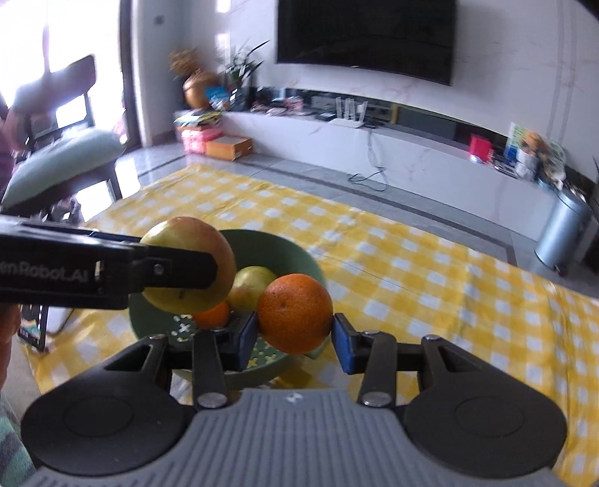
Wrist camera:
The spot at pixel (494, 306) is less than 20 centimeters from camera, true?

No

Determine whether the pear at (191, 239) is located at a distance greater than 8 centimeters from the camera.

Yes

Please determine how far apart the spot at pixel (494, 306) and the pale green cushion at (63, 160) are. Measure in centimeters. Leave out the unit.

113

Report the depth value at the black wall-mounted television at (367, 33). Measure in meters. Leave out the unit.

1.30

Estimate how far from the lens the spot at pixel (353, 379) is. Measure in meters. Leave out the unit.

0.27

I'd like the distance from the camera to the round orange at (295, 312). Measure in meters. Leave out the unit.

0.12

